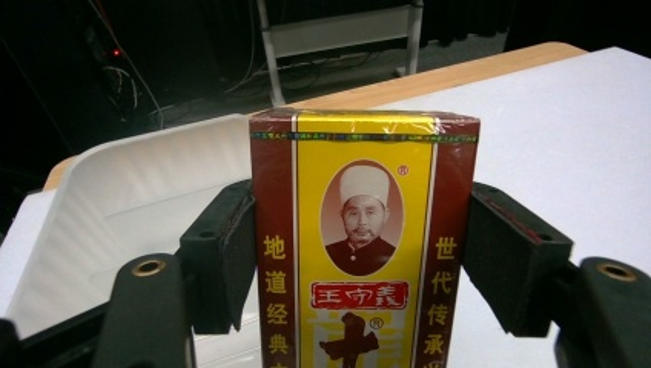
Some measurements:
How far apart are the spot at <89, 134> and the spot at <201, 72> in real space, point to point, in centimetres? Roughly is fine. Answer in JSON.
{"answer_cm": 50}
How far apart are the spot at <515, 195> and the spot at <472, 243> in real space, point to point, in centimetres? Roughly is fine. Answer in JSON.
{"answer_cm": 25}
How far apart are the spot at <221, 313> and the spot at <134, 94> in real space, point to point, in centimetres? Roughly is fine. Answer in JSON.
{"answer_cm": 167}
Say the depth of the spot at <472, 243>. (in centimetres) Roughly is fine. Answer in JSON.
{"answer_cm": 9}
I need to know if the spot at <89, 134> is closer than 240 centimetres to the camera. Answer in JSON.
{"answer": true}
